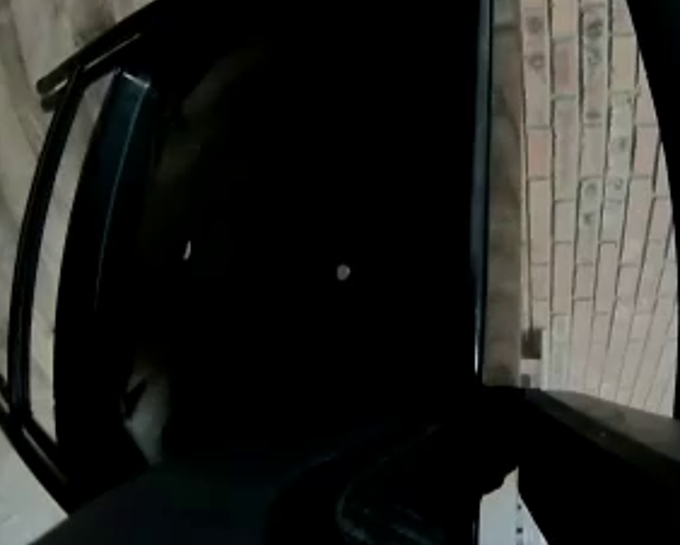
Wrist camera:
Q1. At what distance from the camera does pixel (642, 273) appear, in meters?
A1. Looks like 0.681 m.

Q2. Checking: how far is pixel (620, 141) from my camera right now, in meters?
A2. It's 0.541 m away.

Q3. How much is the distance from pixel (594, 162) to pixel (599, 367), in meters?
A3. Straight line: 0.681 m.

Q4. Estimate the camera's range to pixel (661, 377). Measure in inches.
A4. About 33.1 in.

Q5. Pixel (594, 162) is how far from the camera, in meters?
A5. I'd estimate 0.594 m.

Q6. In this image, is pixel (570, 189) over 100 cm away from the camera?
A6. No

